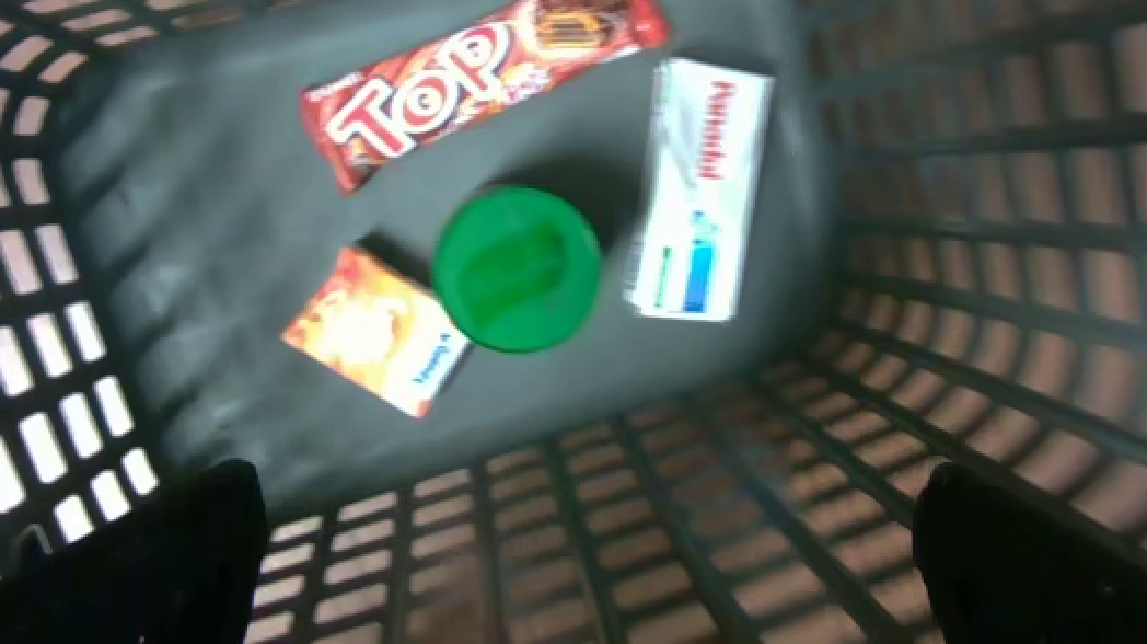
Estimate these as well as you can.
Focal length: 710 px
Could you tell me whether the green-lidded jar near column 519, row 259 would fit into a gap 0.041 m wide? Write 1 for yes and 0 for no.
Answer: 0
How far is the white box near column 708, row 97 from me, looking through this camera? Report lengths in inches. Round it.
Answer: Close to 14 in.
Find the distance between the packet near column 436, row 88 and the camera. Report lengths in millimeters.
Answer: I'd estimate 331 mm.
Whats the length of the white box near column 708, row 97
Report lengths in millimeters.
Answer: It comes to about 125 mm.
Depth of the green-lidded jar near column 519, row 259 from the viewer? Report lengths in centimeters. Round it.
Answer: 28 cm.
